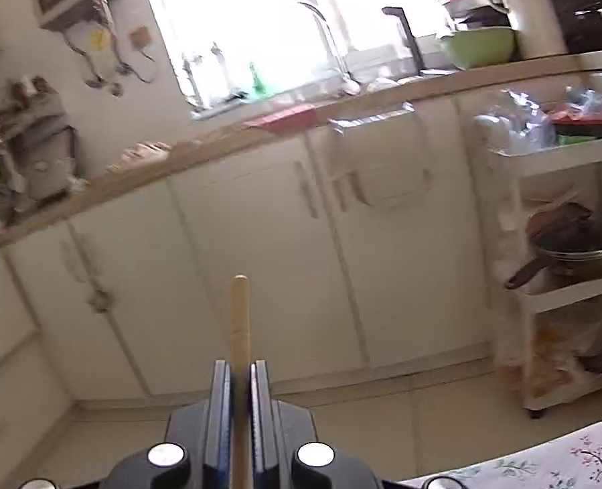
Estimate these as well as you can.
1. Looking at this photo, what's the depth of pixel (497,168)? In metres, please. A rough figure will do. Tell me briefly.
In this image, the depth of pixel (497,168) is roughly 0.7 m.
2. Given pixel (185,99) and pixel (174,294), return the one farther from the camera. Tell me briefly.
Seen from the camera, of pixel (185,99) and pixel (174,294) the further one is pixel (185,99).
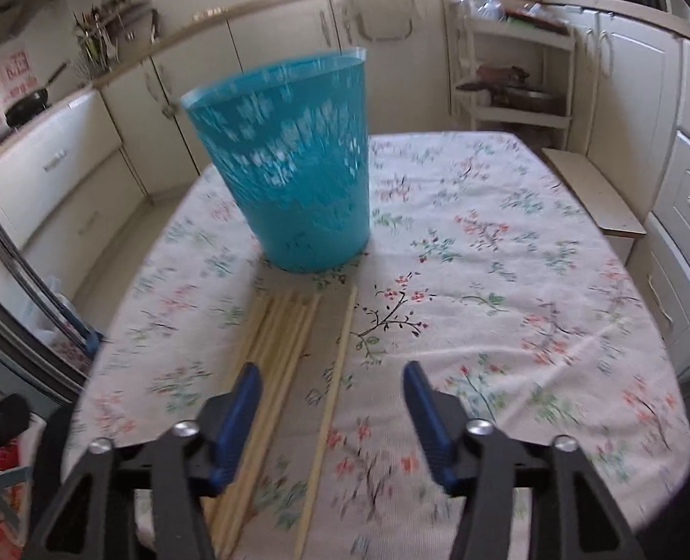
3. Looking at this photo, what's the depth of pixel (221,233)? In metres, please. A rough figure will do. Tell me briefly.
In this image, the depth of pixel (221,233) is roughly 0.3 m.
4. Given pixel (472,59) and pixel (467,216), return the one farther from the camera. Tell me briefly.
Seen from the camera, of pixel (472,59) and pixel (467,216) the further one is pixel (472,59).
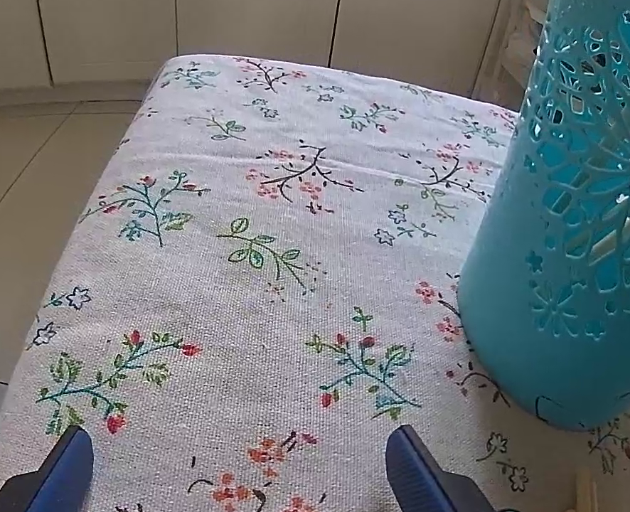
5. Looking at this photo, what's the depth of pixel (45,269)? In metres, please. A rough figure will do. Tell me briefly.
In this image, the depth of pixel (45,269) is roughly 0.7 m.
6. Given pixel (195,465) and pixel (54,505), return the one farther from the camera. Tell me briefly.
Seen from the camera, of pixel (195,465) and pixel (54,505) the further one is pixel (195,465).
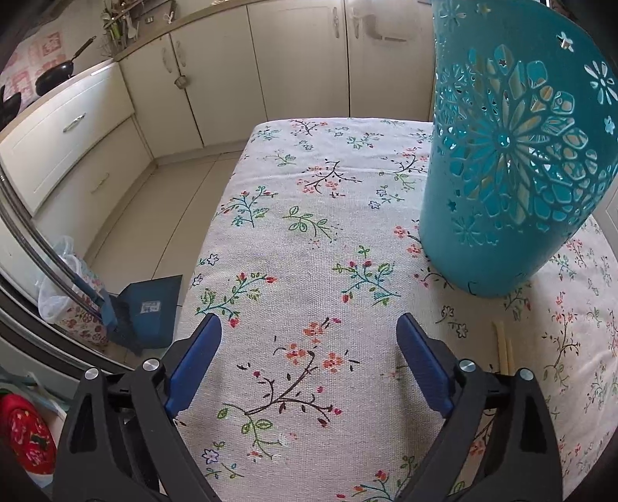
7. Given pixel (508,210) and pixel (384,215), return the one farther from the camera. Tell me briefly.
Seen from the camera, of pixel (508,210) and pixel (384,215) the further one is pixel (384,215).
